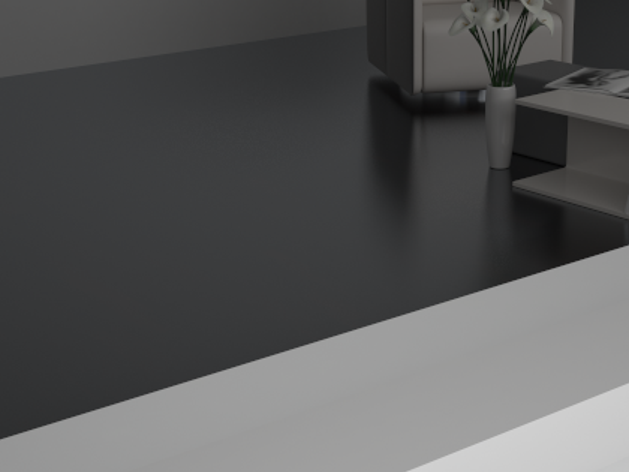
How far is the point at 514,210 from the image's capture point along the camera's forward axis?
4.39 meters

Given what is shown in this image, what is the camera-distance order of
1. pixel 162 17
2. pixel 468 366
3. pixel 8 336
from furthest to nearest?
pixel 162 17
pixel 8 336
pixel 468 366

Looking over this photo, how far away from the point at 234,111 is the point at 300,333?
255cm

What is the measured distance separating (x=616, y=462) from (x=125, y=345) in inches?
99.7

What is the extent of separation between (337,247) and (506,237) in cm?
54

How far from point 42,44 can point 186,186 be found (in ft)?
7.68

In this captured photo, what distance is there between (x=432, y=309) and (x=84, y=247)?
118 inches

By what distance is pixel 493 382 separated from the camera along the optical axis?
3.12 feet

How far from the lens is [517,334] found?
1185 mm

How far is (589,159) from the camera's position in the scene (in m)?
4.72

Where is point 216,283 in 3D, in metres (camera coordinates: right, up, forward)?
(-0.28, -0.14, 3.80)

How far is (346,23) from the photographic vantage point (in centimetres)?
783

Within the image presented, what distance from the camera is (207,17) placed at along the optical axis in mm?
7260

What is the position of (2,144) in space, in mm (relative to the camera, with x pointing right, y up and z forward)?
(-1262, 371, 5364)

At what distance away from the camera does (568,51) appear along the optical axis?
5888mm

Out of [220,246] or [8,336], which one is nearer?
[8,336]

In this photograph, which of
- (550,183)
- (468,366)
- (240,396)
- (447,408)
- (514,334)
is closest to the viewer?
(447,408)

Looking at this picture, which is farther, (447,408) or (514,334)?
(514,334)

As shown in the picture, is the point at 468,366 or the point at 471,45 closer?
the point at 468,366

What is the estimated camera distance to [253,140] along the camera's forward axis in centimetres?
535

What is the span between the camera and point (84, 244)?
4.15 m

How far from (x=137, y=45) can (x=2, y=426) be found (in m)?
4.33

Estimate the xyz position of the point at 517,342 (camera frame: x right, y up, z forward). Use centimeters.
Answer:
(16, -8, 102)
